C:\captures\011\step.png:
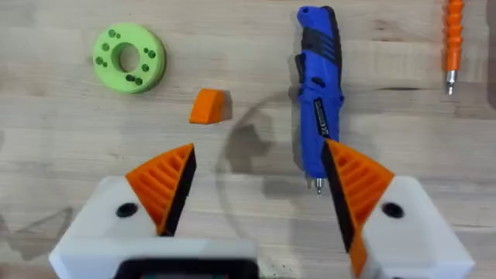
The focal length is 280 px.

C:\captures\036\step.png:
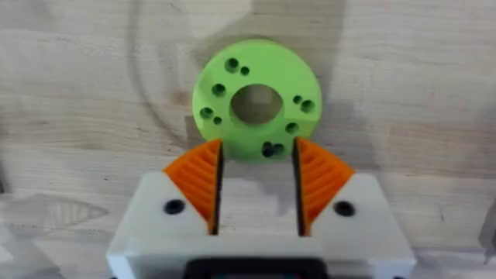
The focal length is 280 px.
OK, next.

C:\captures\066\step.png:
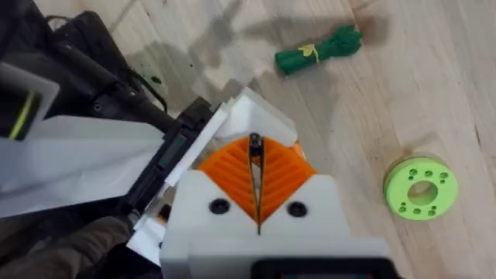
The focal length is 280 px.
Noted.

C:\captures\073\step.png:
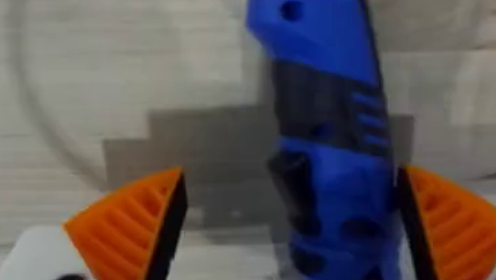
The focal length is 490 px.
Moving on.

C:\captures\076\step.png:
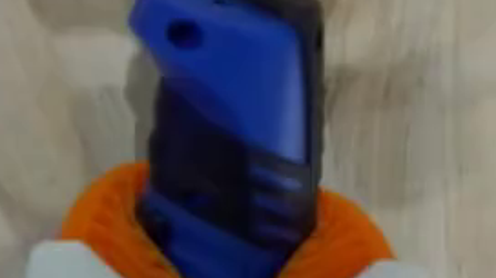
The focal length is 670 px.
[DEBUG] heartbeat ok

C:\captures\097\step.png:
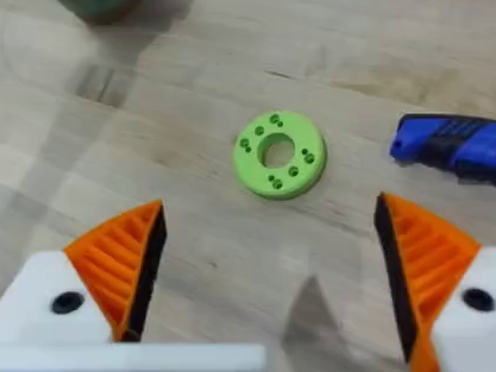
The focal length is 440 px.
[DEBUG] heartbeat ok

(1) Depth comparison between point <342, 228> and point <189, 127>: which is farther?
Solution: point <189, 127>
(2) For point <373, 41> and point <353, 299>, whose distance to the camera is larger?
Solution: point <373, 41>
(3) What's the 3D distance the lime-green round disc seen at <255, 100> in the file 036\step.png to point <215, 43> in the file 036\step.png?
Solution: about 1.9 inches
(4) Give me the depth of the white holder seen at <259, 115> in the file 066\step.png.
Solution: about 7.9 inches
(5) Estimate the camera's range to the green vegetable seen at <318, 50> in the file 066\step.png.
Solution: about 13.2 inches
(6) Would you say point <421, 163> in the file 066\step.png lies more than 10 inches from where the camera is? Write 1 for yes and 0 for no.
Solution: 1
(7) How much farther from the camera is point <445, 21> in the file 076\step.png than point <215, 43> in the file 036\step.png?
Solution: 2.5 inches
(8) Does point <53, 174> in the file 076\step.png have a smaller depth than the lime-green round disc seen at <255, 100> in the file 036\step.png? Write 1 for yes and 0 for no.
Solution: 0
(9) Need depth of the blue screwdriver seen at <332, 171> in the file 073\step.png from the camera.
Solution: about 7.1 inches
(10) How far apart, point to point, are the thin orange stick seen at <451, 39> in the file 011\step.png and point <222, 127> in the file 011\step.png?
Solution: about 11.8 inches
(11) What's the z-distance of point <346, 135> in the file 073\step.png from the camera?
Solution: about 7.0 inches
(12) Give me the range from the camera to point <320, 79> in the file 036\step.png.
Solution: about 8.0 inches
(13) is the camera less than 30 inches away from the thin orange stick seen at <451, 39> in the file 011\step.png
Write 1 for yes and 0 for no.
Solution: 1
